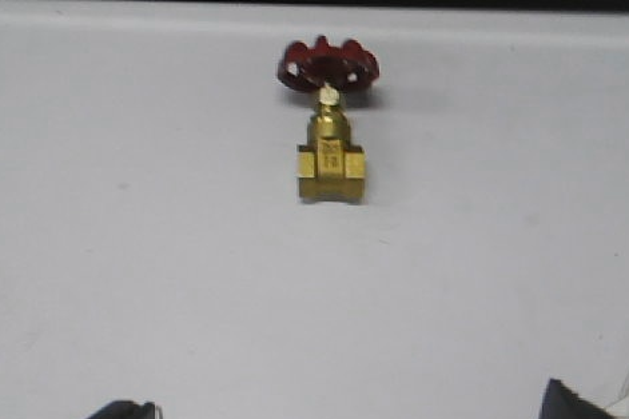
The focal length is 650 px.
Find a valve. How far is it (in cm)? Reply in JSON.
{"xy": [325, 70], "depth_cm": 34.3}
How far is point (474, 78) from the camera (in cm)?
38.4
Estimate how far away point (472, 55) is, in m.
0.390
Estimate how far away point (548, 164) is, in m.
0.366
